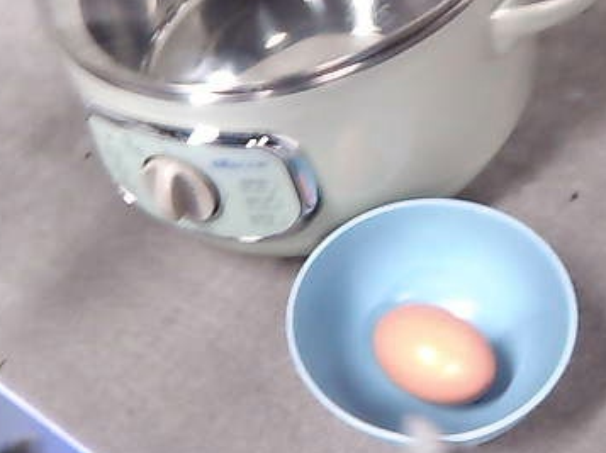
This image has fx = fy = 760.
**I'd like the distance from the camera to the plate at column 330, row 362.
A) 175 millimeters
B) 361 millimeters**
B)

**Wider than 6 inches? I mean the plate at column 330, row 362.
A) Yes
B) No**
B)

